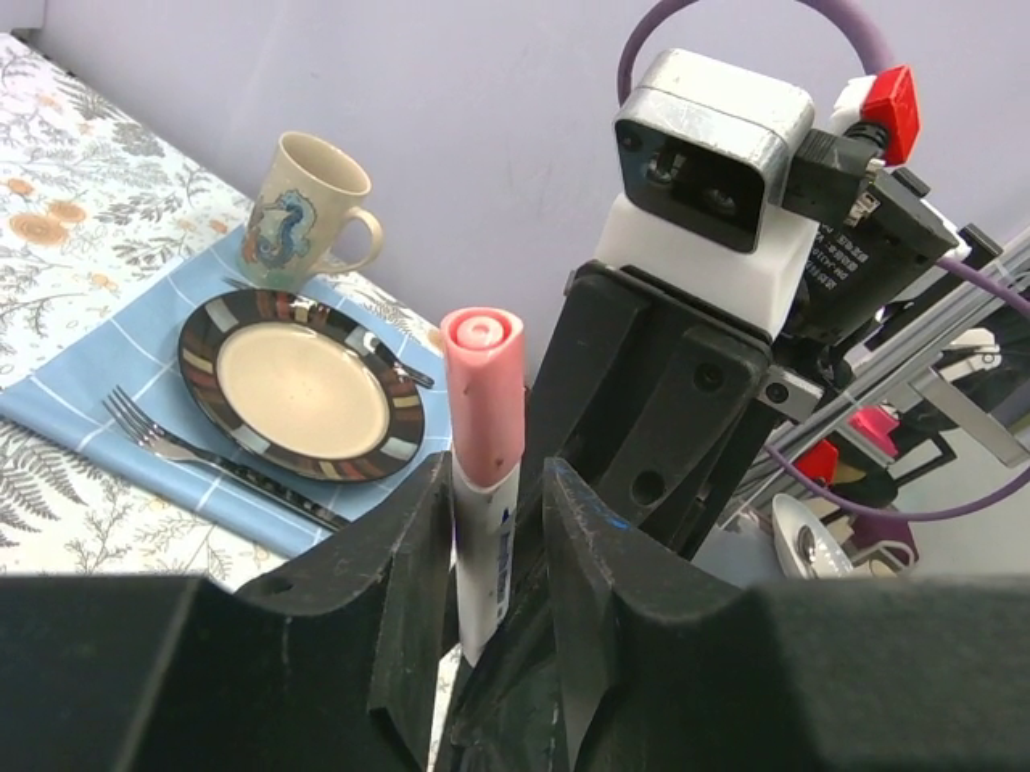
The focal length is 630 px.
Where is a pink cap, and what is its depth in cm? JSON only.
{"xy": [485, 344], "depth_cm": 9.9}
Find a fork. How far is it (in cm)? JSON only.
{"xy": [137, 425], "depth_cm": 44.4}
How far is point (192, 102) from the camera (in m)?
0.745
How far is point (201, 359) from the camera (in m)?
0.501
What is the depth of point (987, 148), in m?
0.641
